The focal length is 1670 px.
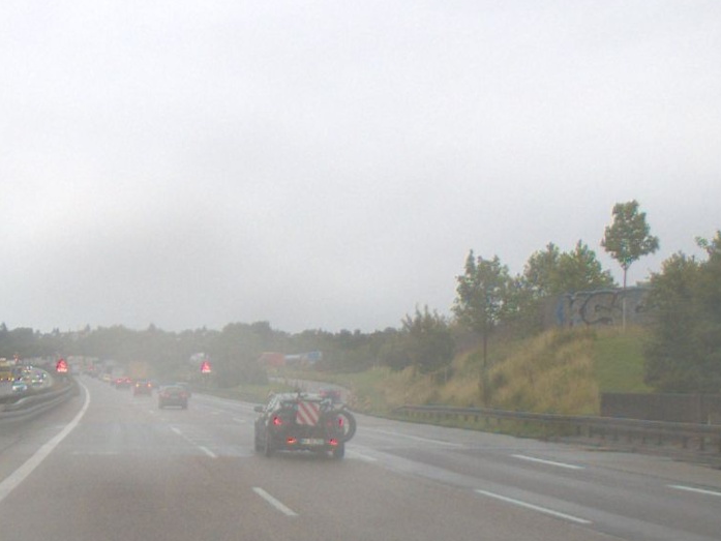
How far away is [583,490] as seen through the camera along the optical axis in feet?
88.9

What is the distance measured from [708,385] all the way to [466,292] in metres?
28.2

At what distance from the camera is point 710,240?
175 feet

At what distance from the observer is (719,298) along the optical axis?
2126 inches

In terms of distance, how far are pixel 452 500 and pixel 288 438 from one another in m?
12.9

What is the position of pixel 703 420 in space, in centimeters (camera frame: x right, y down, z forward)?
(909, 384, 4583)

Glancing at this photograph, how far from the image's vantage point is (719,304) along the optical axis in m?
54.0

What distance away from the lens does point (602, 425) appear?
54971 millimetres

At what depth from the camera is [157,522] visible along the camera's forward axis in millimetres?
18956

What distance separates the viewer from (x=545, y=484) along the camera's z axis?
2842cm

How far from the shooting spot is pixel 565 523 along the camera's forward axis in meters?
19.8

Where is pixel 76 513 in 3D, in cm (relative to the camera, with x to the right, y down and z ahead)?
(-340, 279, 1976)

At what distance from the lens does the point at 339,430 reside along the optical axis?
120 feet

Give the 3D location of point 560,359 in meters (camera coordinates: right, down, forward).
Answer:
(9.17, 3.99, 79.15)
